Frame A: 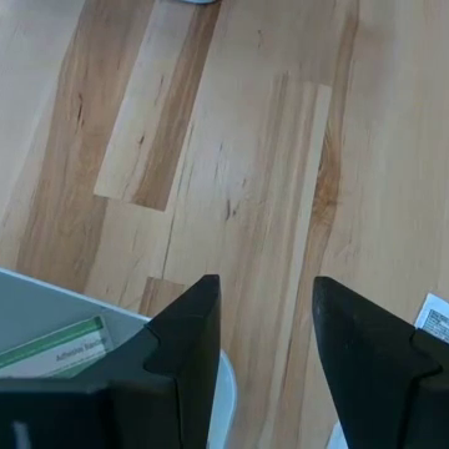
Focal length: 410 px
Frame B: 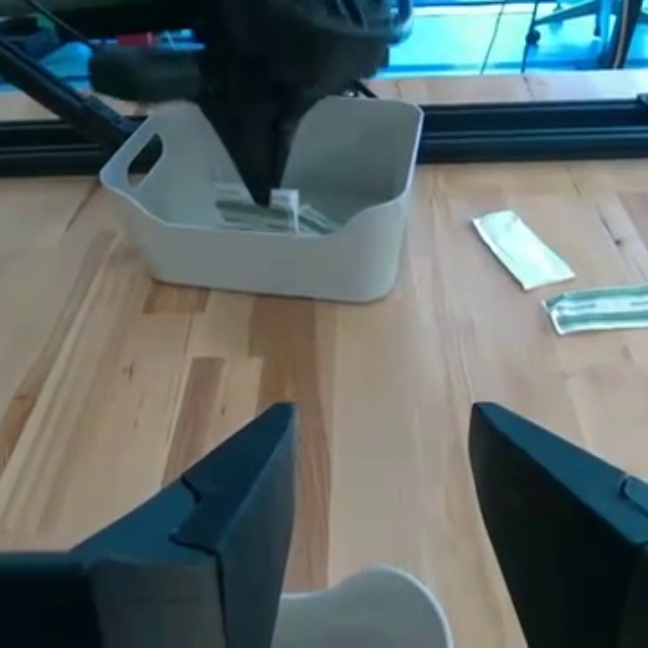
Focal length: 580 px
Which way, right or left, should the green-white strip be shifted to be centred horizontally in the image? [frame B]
Left
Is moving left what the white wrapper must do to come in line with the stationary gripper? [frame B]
Yes
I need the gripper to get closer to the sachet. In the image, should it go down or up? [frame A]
Down
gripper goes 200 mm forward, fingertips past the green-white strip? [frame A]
Yes
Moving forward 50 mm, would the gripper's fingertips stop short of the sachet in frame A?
Yes
